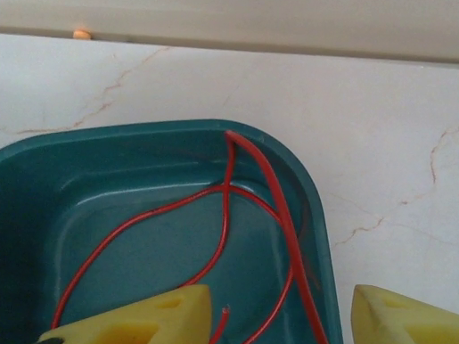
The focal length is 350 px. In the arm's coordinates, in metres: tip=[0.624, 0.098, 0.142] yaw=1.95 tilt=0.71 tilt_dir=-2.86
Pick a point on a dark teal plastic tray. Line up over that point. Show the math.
Dark teal plastic tray: at (66, 186)
Going straight down, the gripper lands at: (266, 280)
Error right in the picture ≈ -0.111 m
Error up in the picture ≈ 0.050 m
Picture right, in the arm's axes = (cos(yaw), sin(yaw)) = (cos(1.95), sin(1.95)) = (-0.370, 0.929)
Picture up, in the arm's axes = (-sin(yaw), cos(yaw)) = (-0.929, -0.370)
Move = error right × picture right + error up × picture up = -0.111 × (-0.370, 0.929) + 0.050 × (-0.929, -0.370) = (-0.005, -0.122) m
Goal = tip + move = (0.624, 0.098) + (-0.005, -0.122) = (0.619, -0.024) m
Length of the move = √((-0.005)² + (-0.122)²) = 0.122 m
Already lined up (within 0.02 m)? 0.122 ≥ 0.02, so no
